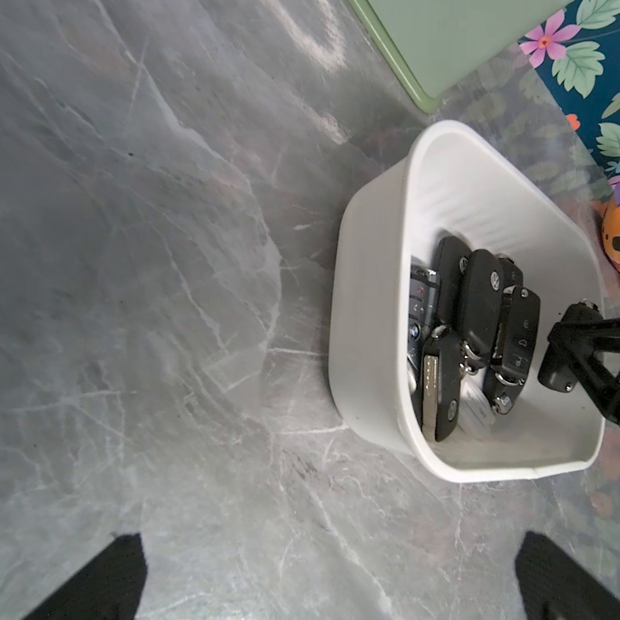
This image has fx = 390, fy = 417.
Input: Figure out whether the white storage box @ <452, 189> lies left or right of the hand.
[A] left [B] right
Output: B
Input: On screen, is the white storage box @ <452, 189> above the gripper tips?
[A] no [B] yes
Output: B
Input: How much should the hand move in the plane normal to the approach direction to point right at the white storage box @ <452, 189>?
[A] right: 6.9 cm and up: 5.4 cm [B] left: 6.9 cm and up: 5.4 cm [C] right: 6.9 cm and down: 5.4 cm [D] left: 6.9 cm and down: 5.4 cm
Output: A
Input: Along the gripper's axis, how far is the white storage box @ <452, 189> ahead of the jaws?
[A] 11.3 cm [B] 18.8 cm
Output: B
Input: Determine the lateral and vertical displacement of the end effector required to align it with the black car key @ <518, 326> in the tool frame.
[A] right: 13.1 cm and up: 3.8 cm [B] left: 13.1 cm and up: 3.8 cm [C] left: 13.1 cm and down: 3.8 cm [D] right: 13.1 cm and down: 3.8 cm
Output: D
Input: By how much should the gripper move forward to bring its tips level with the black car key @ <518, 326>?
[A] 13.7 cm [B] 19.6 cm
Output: B
